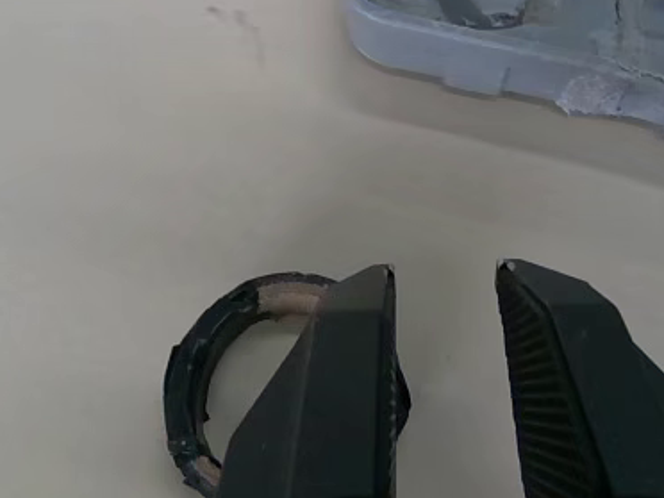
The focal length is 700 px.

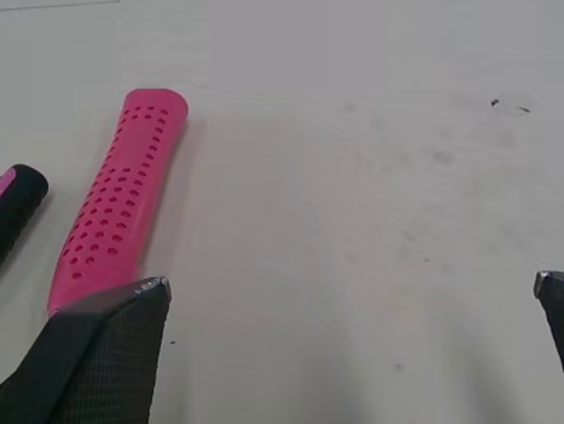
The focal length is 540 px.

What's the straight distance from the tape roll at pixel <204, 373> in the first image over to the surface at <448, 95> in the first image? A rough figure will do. Somewhere around 0.08 meters.
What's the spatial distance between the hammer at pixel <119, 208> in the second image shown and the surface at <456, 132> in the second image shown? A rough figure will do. 0.12 meters or so.
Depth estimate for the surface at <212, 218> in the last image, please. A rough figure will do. 0.18 meters or so.
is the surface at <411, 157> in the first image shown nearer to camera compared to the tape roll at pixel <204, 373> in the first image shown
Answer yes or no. No.
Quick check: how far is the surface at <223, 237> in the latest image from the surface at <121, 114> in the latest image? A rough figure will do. Estimated: 0.07 meters.
